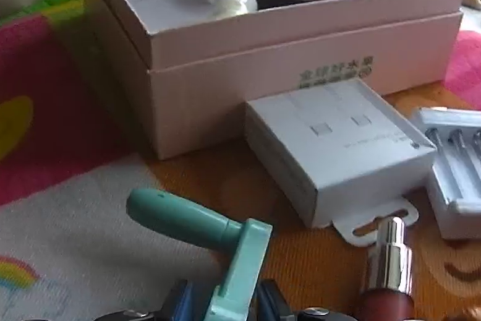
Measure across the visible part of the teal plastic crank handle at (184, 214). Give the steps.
Physical size ≈ 1.5 cm
Edges: (176, 239), (190, 201)
Size in the image = √((190 − 176)² + (239 − 201)²) = 40 px
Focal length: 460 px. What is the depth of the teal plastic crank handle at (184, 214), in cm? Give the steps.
Depth = focal length × physical size ÷ size in the image = 460 × 1.5 ÷ 40 = 17.2 cm
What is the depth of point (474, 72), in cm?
28.4
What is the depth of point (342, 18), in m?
0.211
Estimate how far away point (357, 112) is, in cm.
21.1
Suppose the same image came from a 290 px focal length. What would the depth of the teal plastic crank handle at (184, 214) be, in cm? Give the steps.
Depth = focal length × physical size ÷ size in the image = 290 × 1.5 ÷ 40 = 10.9 cm
